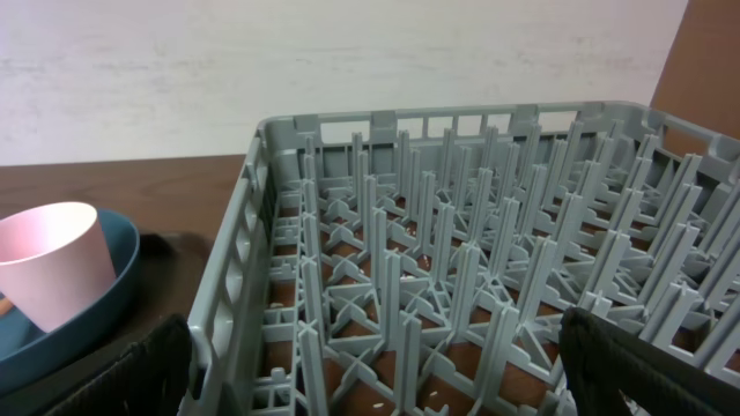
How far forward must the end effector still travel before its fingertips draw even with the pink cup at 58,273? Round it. Approx. 5 in.
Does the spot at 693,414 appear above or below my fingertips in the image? In the image, the spot at 693,414 is below the fingertips.
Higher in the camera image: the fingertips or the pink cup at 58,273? The pink cup at 58,273 is higher in the camera image.
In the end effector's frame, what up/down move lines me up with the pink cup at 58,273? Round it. Shift 3 in down.
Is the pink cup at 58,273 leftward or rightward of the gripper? Confirmed: left.
